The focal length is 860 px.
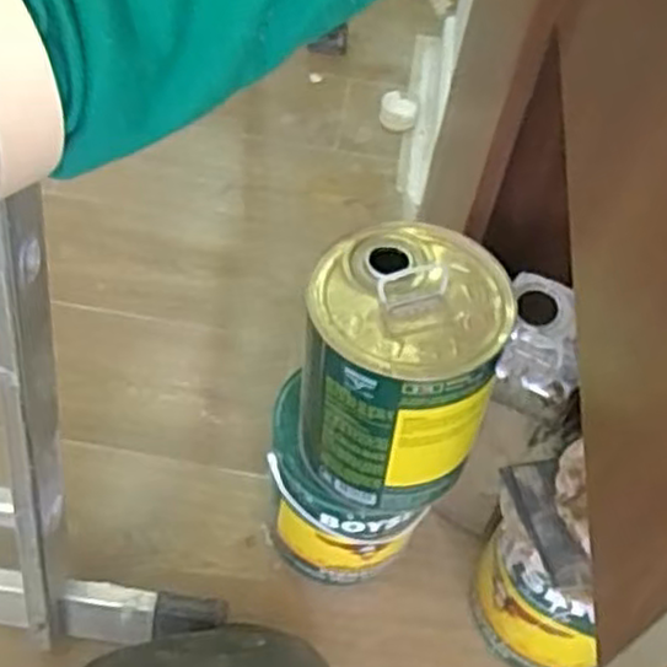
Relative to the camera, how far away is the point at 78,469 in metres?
1.001

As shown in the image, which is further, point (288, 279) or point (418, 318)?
point (288, 279)

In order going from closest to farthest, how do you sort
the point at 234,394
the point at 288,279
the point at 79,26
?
1. the point at 79,26
2. the point at 234,394
3. the point at 288,279

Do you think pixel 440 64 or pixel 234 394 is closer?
pixel 234 394

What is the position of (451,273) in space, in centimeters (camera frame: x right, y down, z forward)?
(9.4, -4.8, 68.8)

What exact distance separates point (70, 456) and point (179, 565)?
0.191 metres

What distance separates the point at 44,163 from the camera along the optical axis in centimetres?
28.7

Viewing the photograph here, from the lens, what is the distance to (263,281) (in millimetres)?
1213

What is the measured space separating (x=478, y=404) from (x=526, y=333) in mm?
162

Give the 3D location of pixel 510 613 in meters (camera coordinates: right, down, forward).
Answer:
(0.171, 0.271, 0.847)

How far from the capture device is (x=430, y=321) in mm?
661

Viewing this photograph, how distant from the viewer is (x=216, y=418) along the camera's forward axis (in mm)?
1060

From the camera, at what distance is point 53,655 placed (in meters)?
0.867

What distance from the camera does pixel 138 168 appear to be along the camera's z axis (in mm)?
1322

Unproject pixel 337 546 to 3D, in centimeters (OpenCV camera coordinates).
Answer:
(0.3, 21.2, 86.5)

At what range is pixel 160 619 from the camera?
2.693 feet

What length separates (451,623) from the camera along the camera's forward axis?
3.056 feet

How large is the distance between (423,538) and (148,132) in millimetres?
786

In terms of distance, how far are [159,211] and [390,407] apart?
741 millimetres

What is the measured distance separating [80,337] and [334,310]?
555 millimetres

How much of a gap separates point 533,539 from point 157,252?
0.705m

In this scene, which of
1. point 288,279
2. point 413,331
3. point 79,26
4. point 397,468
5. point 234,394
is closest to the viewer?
point 79,26

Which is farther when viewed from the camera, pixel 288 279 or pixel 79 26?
pixel 288 279
